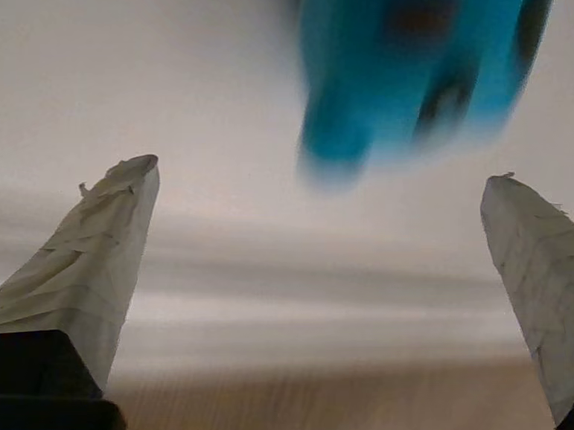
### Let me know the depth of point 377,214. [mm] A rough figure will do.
318

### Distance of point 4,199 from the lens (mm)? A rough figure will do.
193

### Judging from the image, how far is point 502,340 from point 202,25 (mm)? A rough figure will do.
475

